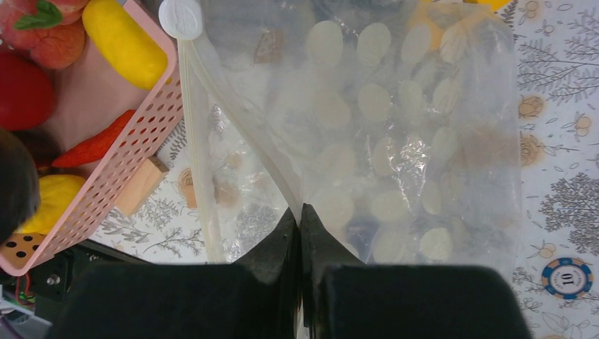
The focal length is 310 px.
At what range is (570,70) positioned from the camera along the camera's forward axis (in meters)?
0.256

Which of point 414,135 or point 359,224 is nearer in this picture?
point 414,135

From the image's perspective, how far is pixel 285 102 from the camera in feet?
0.981

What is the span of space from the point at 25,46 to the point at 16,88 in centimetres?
4.3

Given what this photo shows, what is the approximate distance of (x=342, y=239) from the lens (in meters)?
0.310

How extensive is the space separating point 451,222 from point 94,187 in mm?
344

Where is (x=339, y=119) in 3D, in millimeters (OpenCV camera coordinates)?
(36, -52, 296)

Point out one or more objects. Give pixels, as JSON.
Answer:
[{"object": "zipper strip", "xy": [197, 156]}, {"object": "pinched lip", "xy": [299, 205]}]

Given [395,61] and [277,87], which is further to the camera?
[277,87]

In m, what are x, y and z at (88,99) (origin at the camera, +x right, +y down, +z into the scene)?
(-0.250, -0.086, 0.354)

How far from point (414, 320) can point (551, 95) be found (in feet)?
1.049

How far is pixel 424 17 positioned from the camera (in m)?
0.263

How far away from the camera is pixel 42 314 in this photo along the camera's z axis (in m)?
0.419

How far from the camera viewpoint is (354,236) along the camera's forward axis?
0.308 meters

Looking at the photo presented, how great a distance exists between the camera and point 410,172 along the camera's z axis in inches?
11.54

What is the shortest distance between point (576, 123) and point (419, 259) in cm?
18.2

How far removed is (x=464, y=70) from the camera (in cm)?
27.0
